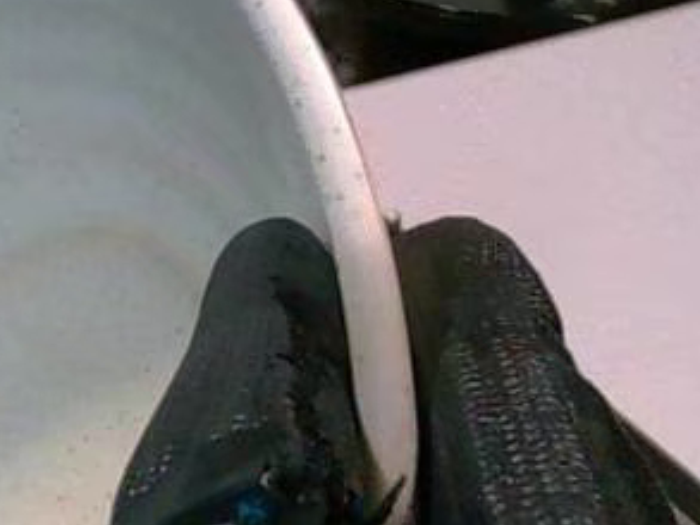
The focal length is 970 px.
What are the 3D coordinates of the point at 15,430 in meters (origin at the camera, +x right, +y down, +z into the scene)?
(-0.049, 0.024, 0.139)

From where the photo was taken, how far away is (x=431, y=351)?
7.2 cm

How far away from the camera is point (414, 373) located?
0.07 m

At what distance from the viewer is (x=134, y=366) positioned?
0.427ft

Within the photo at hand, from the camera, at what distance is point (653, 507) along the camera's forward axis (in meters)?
0.06

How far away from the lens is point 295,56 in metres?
0.08

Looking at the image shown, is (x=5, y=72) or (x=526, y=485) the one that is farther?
(x=5, y=72)

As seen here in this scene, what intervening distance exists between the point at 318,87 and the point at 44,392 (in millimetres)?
79

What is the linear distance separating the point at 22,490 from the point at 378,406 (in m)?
0.09

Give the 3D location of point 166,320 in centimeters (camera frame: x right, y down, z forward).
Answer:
(-2.5, 0.8, 12.8)

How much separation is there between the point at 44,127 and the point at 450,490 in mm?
92

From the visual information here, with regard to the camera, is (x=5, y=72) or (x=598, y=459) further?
(x=5, y=72)

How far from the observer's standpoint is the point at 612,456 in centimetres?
6.2

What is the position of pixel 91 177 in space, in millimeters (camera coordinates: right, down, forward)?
(-36, -12, 132)

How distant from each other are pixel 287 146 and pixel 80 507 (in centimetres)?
7.4

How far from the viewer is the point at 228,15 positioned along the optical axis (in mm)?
85

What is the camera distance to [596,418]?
0.07m

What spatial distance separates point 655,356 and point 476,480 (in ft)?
1.02

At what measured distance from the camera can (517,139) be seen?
0.48 meters
